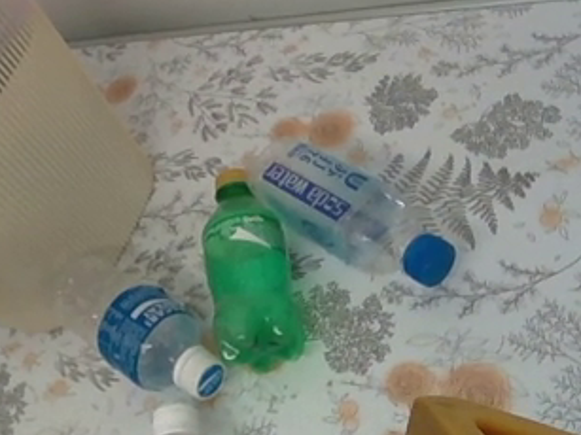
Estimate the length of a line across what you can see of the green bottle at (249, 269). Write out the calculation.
Physical size ≈ 5.8 cm
Opposite edges: (209, 278), (288, 261)
Apparent size = √((288 - 209)² + (278 - 261)²) = 81 px
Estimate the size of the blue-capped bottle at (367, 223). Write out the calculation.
Physical size ≈ 16.0 cm
Opposite edges: (257, 158), (449, 271)
Apparent size = √((449 - 257)² + (271 - 158)²) = 223 px
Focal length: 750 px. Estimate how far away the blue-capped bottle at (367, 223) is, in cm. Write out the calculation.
Depth = focal length × physical size / apparent size = 750 × 16.0 / 223 = 53.8 cm
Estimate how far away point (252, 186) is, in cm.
57.0
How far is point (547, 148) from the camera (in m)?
0.521
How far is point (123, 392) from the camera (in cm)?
56.9
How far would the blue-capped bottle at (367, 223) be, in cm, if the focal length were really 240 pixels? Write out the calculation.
Depth = focal length × physical size / apparent size = 240 × 16.0 / 223 = 17.2 cm
